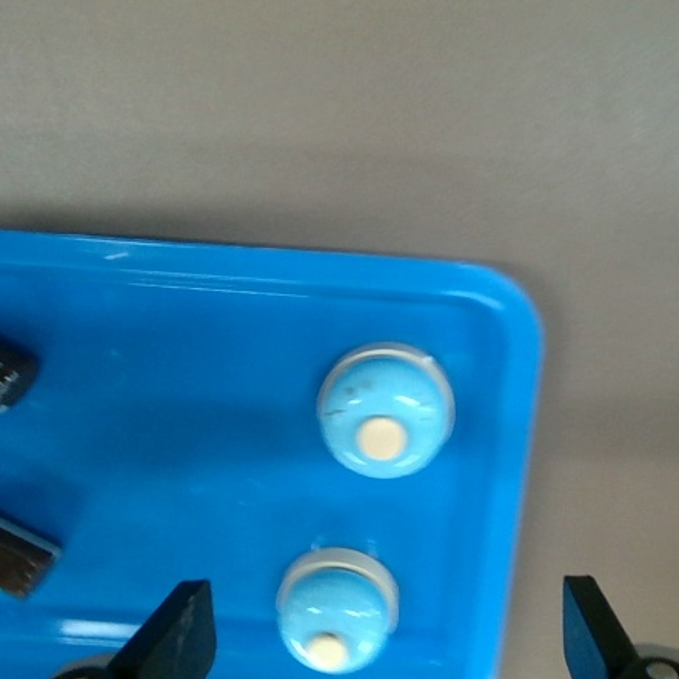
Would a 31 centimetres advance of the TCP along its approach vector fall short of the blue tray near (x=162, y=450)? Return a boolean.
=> False
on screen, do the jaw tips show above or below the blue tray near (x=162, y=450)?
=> The jaw tips appear below the blue tray near (x=162, y=450) in the photo.
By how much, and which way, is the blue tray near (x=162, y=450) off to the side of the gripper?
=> For the blue tray near (x=162, y=450): 12.5 centimetres to the left.
